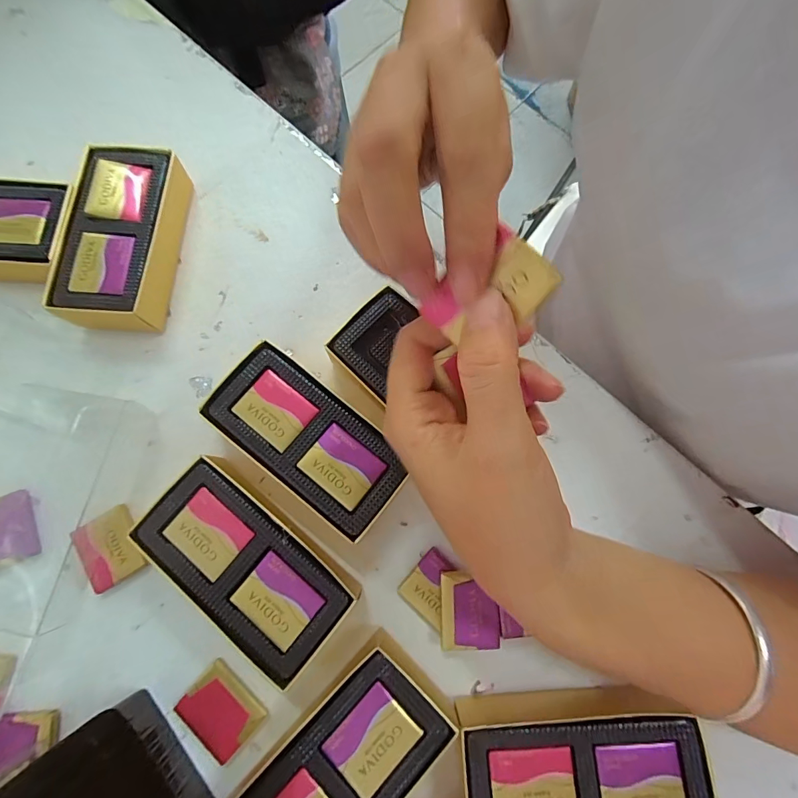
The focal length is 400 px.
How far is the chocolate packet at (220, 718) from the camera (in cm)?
21.7
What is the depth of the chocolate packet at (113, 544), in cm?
23.3
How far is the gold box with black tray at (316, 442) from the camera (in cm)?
23.7
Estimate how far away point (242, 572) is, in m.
0.208
